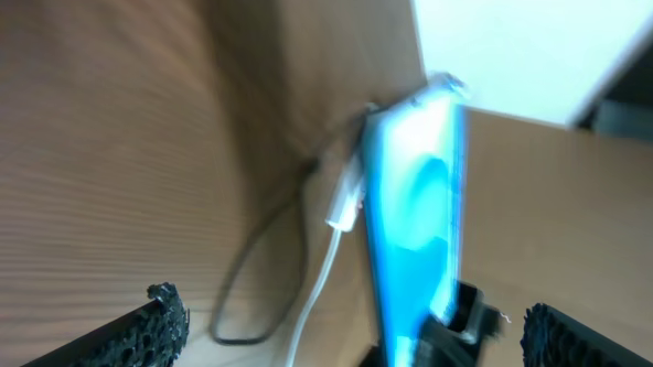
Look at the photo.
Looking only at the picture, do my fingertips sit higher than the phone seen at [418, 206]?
No
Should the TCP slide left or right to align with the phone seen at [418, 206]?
Right
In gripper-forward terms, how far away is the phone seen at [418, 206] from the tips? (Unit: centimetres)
Roughly 7.2 cm
